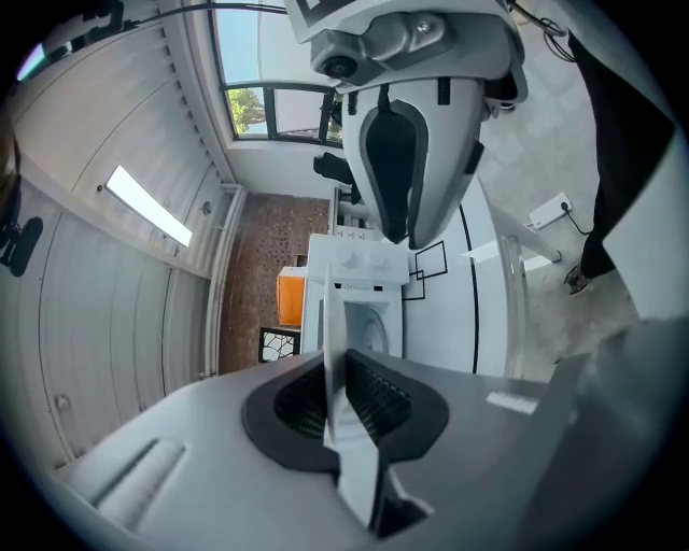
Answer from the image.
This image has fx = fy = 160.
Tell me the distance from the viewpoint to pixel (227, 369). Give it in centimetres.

209.7 centimetres

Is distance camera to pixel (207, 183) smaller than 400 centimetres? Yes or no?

Yes

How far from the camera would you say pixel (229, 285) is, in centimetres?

243.5 centimetres

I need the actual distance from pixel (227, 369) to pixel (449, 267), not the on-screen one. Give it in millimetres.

3195 millimetres

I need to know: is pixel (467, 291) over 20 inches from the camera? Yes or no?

No

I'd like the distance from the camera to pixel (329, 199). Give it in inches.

128.1 inches

